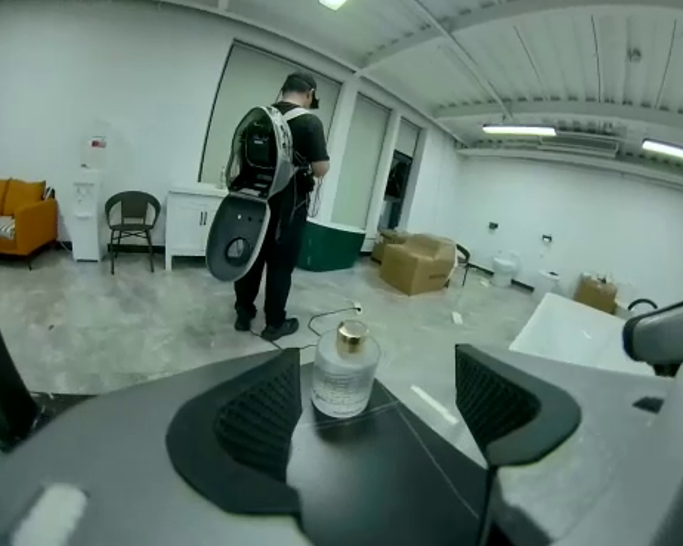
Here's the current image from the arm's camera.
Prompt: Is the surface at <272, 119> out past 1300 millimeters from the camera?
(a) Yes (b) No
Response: (b)

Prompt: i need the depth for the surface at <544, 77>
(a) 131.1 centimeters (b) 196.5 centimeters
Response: (a)

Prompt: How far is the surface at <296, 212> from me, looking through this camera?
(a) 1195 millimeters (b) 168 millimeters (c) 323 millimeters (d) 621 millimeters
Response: (a)

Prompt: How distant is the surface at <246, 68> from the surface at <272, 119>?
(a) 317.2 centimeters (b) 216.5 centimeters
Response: (b)

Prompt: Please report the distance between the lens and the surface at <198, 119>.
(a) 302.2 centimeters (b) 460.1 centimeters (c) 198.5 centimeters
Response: (c)

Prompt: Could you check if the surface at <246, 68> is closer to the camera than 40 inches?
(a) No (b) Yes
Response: (a)

